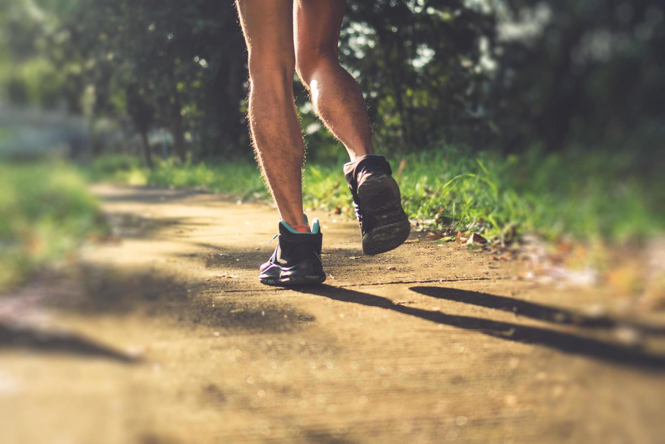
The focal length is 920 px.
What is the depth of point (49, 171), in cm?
122.0
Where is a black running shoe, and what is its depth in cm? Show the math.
Pixel: (377, 204)
Edges: (363, 156), (389, 250)
Size in pixels = sqrt((389 - 363)**2 + (250 - 156)**2) = 98 px
True size ~ 23.0 cm
Distance = focal length * true size / size in pixels = 920 * 23.0 / 98 = 215.9 cm
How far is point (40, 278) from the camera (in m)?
1.24
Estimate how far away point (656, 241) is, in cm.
119.3
